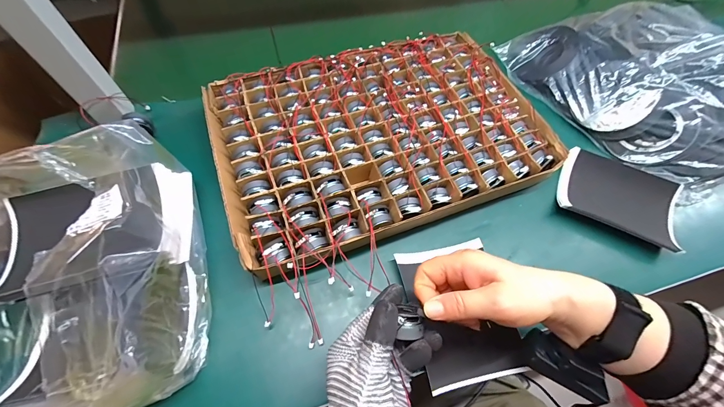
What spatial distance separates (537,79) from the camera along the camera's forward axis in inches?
19.98

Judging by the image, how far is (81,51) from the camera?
35.4cm

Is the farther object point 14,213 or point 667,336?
point 14,213

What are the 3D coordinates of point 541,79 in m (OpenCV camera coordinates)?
(0.293, -0.203, 0.503)

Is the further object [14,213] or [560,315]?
[14,213]

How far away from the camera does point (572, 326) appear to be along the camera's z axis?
24.6 cm

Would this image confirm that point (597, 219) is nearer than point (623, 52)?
Yes

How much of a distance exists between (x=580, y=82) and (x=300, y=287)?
506 millimetres

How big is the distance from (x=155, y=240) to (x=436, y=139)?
0.333 metres

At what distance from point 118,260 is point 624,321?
38.5cm

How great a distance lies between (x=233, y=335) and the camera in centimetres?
33.8

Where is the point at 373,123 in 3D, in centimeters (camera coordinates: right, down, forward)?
(1.6, -10.8, 41.4)

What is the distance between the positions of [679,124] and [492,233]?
0.303m

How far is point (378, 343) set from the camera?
0.243 meters

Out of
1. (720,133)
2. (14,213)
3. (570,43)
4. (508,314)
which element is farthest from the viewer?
(570,43)

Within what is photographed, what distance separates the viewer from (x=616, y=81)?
0.448 m

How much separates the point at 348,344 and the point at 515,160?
0.305m

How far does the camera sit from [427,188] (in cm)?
36.7

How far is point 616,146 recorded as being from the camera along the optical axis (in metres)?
0.455

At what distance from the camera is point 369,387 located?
22.8 centimetres

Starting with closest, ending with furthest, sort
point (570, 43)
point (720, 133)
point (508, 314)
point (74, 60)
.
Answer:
point (508, 314) → point (74, 60) → point (720, 133) → point (570, 43)

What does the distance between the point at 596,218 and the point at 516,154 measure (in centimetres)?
12.3

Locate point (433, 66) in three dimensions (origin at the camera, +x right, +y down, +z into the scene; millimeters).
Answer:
(109, -209, 470)
